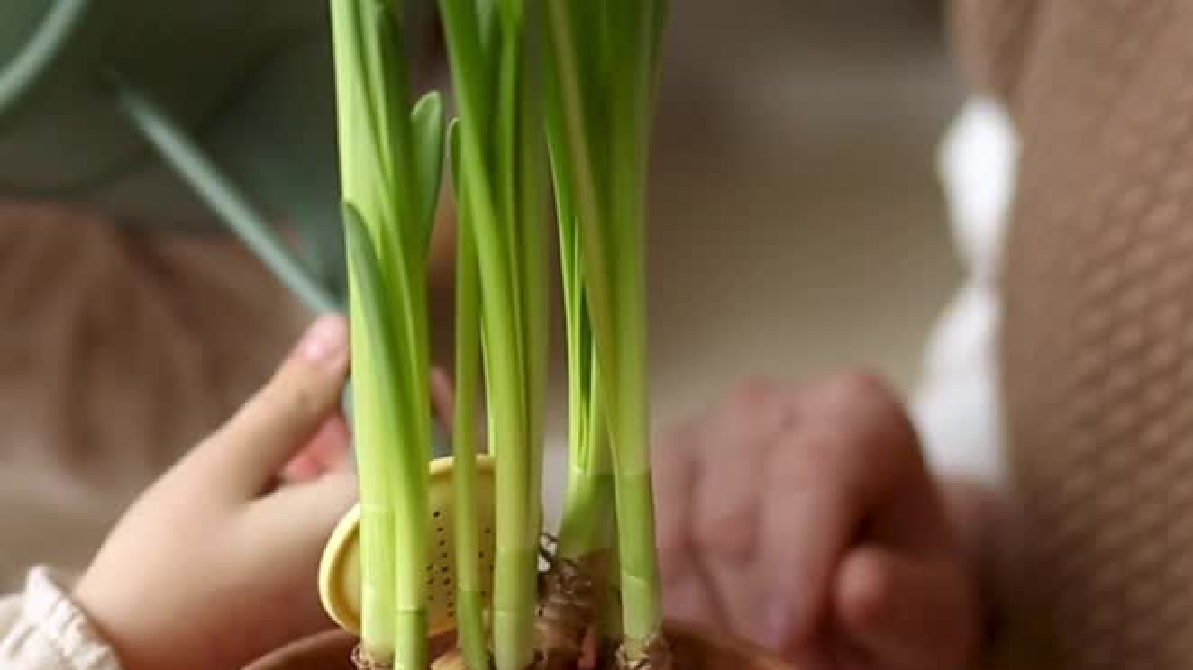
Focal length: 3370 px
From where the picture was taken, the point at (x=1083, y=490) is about 39.9 inches away.
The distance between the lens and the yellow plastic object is 29.4 inches.
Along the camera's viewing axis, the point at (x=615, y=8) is 27.3 inches out.
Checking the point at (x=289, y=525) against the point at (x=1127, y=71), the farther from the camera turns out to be the point at (x=1127, y=71).
